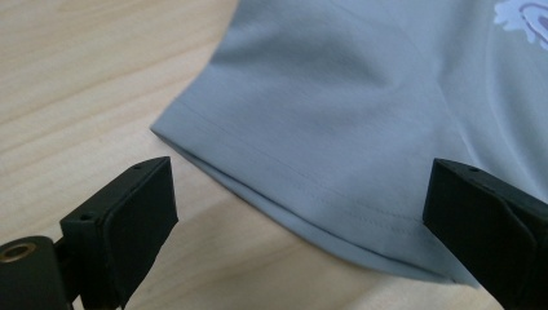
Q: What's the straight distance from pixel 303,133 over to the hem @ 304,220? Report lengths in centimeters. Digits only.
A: 4.0
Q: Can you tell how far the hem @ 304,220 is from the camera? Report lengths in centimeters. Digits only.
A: 12.1
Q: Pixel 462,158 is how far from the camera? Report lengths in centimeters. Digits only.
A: 13.2
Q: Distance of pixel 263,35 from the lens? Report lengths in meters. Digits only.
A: 0.144
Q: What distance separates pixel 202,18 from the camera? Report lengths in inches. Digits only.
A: 5.8
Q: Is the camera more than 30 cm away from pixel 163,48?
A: no
